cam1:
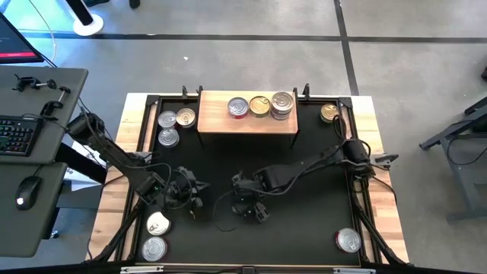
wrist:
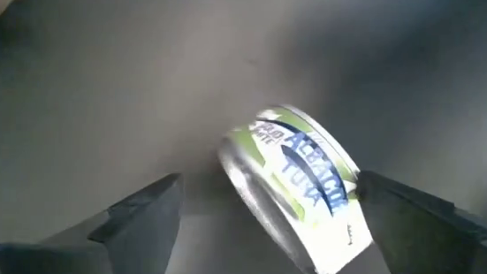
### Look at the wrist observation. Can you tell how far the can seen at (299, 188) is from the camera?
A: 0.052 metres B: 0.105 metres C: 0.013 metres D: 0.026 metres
B

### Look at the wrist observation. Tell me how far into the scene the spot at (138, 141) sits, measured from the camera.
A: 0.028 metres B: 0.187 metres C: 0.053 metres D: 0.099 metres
B

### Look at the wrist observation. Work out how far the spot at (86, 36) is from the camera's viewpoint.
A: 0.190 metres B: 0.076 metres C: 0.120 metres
A

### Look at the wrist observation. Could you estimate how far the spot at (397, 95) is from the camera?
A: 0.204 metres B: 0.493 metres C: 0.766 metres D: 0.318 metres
A

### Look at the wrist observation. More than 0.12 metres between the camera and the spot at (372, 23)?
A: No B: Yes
B

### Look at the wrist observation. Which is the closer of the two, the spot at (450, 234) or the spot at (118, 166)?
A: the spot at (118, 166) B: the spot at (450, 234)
B

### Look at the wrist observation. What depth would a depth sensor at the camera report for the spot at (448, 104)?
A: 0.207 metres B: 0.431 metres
A

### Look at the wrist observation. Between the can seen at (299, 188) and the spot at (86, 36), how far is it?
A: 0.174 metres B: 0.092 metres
A

